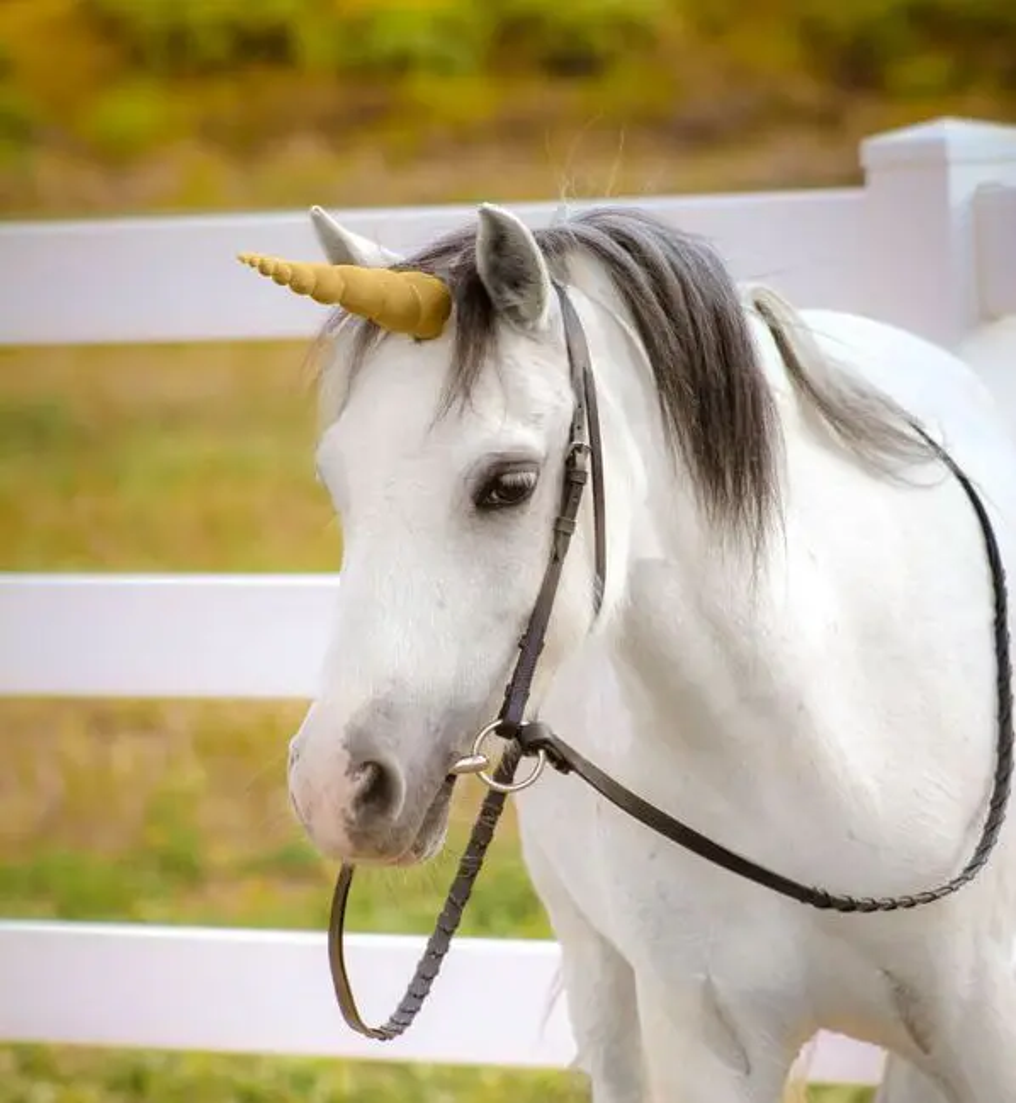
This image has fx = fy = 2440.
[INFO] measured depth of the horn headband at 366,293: 2.0 m
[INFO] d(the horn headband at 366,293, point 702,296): 0.3 m
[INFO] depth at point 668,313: 2.1 m
